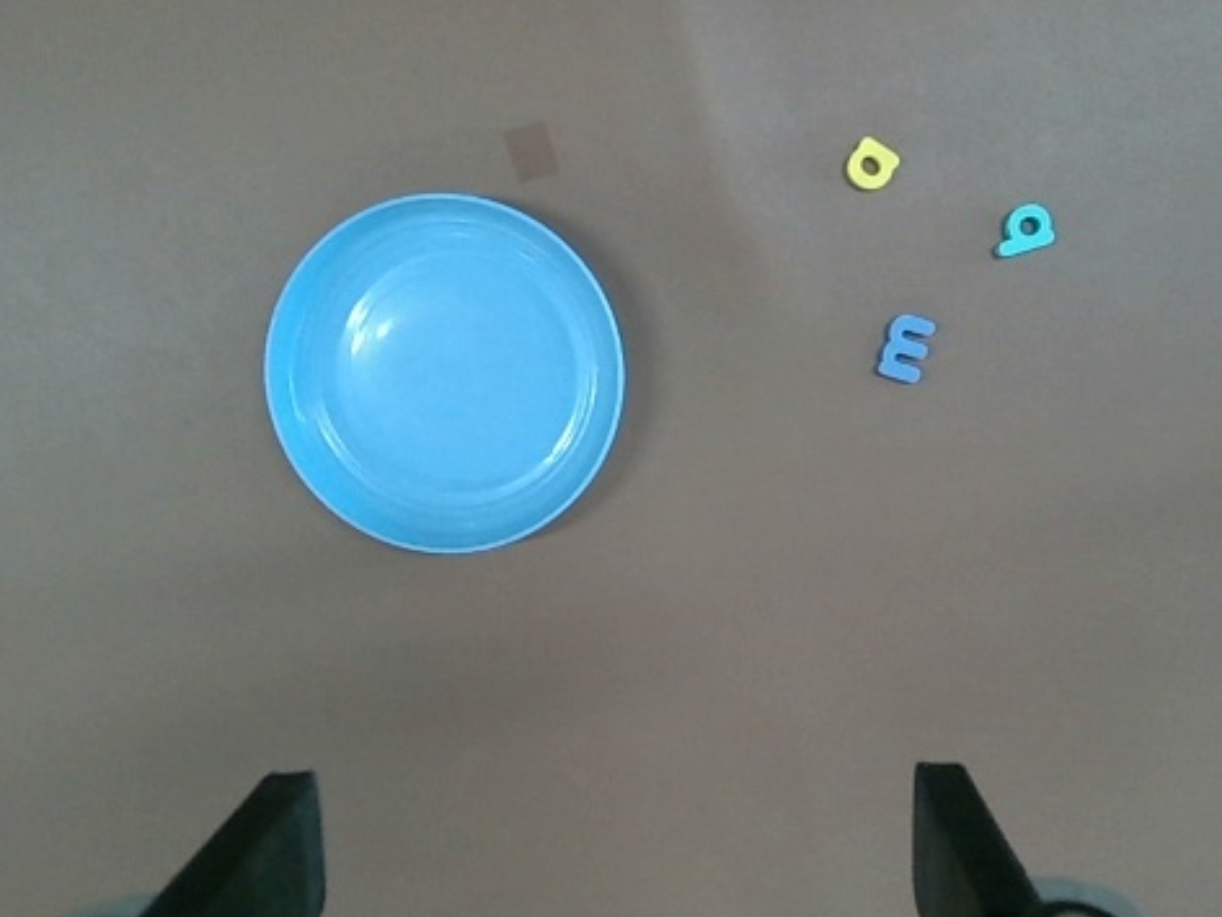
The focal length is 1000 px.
**Question:** teleop here, will the blue plate located at 445,357 fit between the pads at 50 cm open?
[A] Yes [B] No
**Answer:** A

**Question:** What's the z-distance of the blue plate located at 445,357 from the camera?
[A] 56.7 cm [B] 82.3 cm [C] 119.6 cm [D] 173.7 cm
**Answer:** A

